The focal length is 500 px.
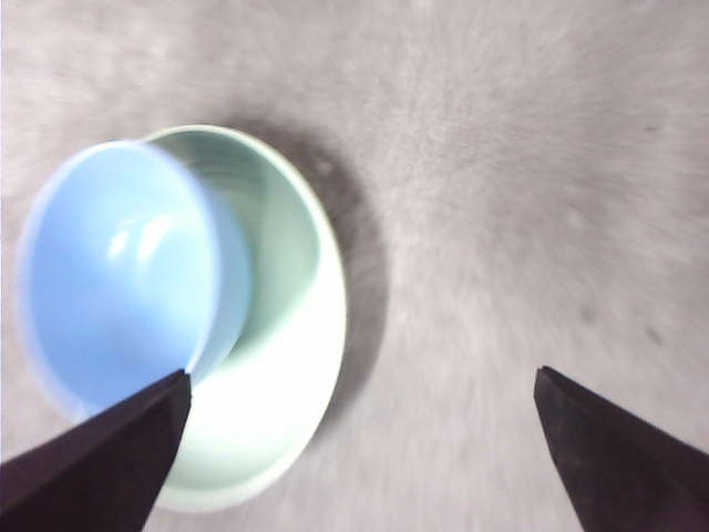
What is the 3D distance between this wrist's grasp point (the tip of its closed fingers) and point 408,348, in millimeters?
114

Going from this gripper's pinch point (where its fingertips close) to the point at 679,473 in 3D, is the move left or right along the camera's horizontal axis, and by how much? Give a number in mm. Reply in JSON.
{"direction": "right", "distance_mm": 47}

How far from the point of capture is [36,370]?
1.168 ft

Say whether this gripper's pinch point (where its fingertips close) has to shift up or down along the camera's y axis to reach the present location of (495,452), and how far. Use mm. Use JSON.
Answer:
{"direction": "down", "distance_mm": 52}

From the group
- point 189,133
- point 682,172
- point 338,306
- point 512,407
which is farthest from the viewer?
point 189,133

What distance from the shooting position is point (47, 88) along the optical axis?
0.363 meters

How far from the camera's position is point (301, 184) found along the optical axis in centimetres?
23.9

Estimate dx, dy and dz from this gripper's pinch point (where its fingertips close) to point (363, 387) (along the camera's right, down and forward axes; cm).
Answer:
(-0.1, 3.1, 12.1)

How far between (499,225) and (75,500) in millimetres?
182

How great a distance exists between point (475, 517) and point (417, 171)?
0.157 m

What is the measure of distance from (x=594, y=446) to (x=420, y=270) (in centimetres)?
14.2

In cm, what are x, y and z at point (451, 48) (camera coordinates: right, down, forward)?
(4.0, -9.9, 23.0)

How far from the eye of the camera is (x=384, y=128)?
24.4 cm

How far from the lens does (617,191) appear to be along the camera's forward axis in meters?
0.200

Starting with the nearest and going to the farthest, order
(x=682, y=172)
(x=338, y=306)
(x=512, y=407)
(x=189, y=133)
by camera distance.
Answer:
(x=682, y=172)
(x=512, y=407)
(x=338, y=306)
(x=189, y=133)

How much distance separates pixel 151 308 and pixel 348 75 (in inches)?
6.74

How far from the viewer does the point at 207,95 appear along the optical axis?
296 mm

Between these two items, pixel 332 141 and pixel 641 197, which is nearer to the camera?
pixel 641 197

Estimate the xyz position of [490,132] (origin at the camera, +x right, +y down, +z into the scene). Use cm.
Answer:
(5.6, -5.9, 22.2)

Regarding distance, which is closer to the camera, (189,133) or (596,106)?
(596,106)

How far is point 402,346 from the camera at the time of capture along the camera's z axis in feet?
0.775

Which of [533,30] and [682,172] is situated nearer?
[682,172]

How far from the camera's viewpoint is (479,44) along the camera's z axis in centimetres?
22.5

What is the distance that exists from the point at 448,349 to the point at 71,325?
0.670 ft

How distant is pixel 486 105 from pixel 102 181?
19.5 centimetres

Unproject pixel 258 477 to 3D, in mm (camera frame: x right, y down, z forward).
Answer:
(-50, 102, 240)

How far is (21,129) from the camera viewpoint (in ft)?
1.230
